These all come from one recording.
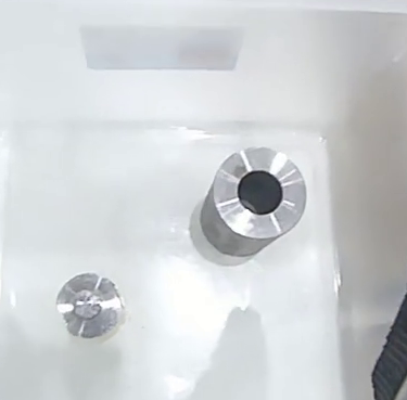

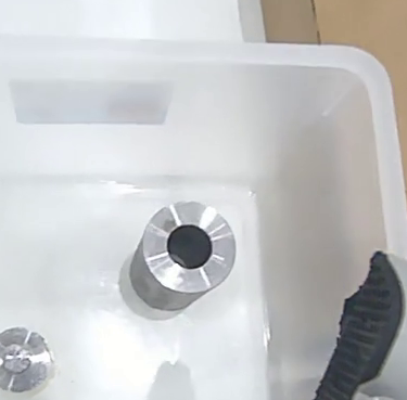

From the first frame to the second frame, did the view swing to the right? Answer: Yes
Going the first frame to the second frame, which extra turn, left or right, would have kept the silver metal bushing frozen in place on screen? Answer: Left
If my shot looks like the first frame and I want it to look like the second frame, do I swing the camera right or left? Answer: Right
